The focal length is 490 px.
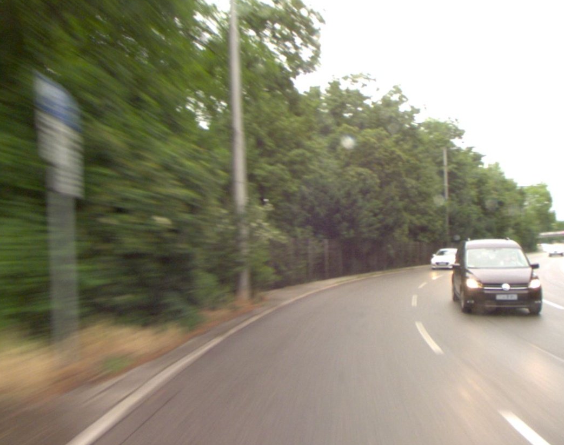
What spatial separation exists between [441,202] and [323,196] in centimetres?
2119

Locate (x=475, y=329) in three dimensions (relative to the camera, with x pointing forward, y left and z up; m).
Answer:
(9.85, -4.00, -2.22)

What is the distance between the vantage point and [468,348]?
8004 millimetres

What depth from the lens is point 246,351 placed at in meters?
8.27

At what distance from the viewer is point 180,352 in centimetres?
789

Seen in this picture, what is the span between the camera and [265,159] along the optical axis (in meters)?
33.3

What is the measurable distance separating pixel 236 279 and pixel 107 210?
20.4 ft

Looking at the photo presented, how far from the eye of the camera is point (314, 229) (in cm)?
2473

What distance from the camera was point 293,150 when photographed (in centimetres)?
3037

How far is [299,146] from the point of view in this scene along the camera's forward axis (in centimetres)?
2897

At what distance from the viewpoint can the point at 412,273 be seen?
99.1 ft

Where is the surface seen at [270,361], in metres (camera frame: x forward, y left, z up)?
(7.43, 0.16, -2.14)

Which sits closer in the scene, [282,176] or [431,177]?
[282,176]

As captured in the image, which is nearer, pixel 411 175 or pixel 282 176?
pixel 282 176

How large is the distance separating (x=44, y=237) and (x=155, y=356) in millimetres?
2475

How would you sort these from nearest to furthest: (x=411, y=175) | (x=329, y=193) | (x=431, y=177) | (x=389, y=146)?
(x=329, y=193)
(x=389, y=146)
(x=411, y=175)
(x=431, y=177)

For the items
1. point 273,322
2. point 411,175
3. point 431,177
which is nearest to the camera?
point 273,322

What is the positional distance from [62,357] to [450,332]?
709 cm

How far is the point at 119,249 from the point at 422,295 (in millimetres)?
11724

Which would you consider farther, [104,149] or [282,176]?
[282,176]

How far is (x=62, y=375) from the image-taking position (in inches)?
245

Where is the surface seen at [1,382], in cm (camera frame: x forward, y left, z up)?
(540, 306, -176)

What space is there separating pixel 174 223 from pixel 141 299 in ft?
4.34
